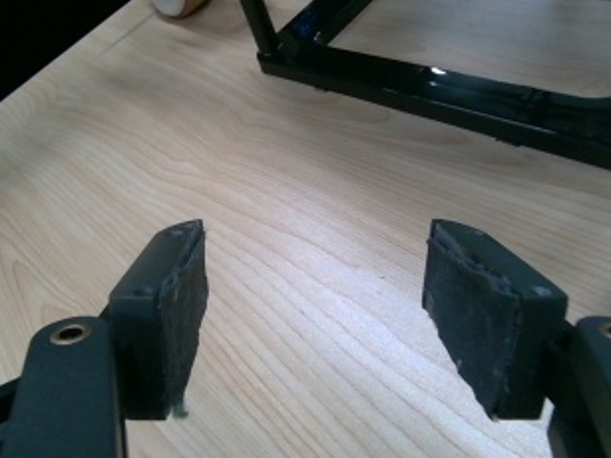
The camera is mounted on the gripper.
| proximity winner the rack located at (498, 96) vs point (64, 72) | the rack located at (498, 96) |
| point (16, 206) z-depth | 331 millimetres |
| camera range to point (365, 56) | 285 millimetres |
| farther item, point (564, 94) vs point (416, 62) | point (416, 62) |
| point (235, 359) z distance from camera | 201 millimetres |
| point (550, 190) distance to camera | 205 millimetres |
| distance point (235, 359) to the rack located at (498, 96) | 189 millimetres |
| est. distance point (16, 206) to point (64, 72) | 195 millimetres |
